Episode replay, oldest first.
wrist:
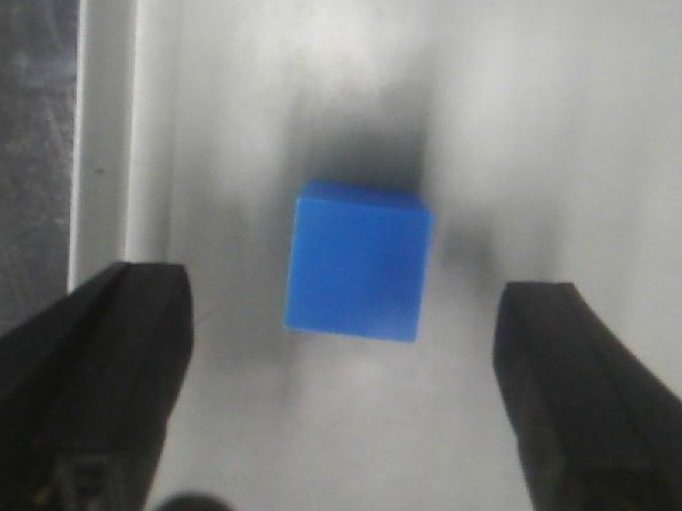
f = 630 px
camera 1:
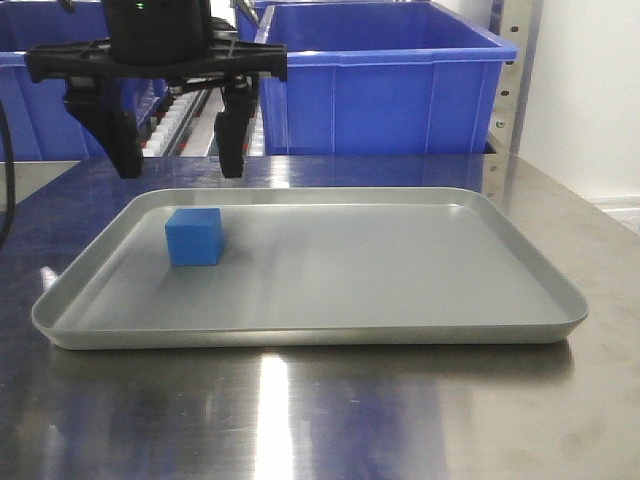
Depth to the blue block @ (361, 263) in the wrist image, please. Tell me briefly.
The blue block @ (361, 263) in the wrist image sits 7 inches from the camera.
